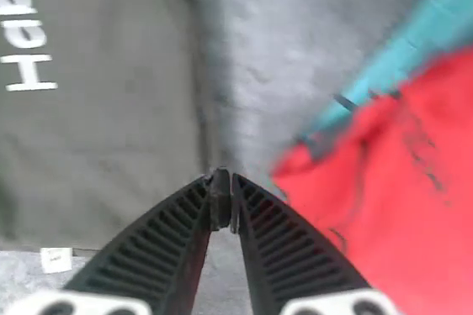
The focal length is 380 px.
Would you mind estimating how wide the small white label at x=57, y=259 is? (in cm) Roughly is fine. Approx. 2 cm
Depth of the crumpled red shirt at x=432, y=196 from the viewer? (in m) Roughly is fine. Approx. 0.19 m
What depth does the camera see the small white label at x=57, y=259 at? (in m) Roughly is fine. Approx. 0.25 m
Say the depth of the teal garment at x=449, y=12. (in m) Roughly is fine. Approx. 0.18 m
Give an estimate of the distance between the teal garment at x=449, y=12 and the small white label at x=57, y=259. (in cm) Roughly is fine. Approx. 27 cm
